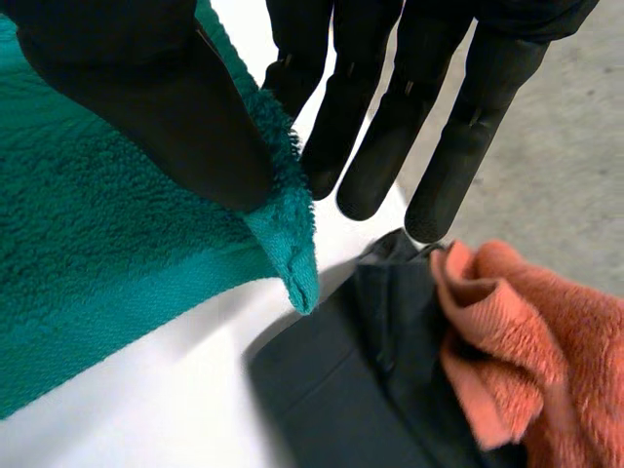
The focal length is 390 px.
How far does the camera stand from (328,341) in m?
0.20

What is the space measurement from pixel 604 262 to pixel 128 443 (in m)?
0.59

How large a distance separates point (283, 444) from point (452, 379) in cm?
9.9

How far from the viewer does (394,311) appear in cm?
20.1

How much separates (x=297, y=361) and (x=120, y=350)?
0.271ft

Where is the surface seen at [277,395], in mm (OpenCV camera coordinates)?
(-15, 81, 188)

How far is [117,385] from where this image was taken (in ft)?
0.49

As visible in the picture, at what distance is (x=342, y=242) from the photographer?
0.35m

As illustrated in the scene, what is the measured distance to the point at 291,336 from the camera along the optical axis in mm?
199

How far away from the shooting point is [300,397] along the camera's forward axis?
0.19 metres

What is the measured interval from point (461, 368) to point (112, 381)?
0.15 metres

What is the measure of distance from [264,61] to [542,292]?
285mm

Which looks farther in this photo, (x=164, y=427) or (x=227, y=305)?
(x=227, y=305)

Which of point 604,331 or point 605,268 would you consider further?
point 605,268

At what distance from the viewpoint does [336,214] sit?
0.36 m

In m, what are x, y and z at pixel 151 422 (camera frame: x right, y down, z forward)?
(-0.064, 0.078, 0.155)

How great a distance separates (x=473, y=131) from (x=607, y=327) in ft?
0.32

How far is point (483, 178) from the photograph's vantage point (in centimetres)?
54.1

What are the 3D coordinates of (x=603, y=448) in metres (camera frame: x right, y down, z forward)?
(0.116, 0.085, 0.150)

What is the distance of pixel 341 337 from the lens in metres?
0.21

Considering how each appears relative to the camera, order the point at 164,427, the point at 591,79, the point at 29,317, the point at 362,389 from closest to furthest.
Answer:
1. the point at 29,317
2. the point at 164,427
3. the point at 362,389
4. the point at 591,79

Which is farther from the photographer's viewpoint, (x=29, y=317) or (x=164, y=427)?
(x=164, y=427)

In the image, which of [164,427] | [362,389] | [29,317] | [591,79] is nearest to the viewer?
[29,317]
